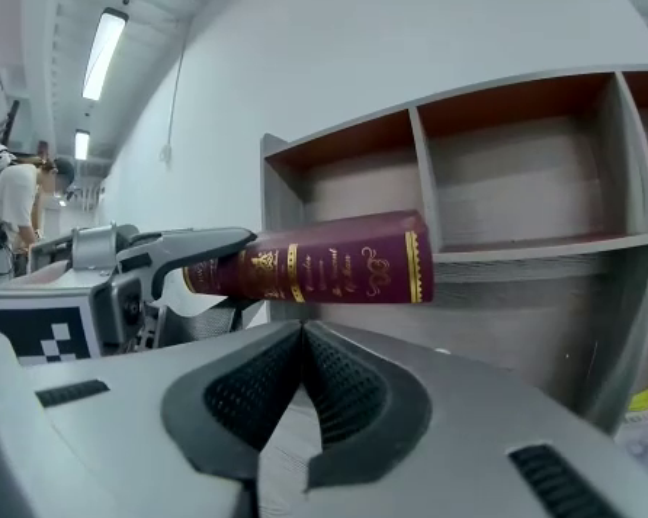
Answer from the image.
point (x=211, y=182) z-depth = 86.4 centimeters
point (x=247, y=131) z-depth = 71.0 centimeters
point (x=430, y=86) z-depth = 37.3 centimeters
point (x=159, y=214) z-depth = 123.9 centimeters
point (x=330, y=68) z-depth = 49.7 centimeters
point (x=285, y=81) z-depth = 59.1 centimeters
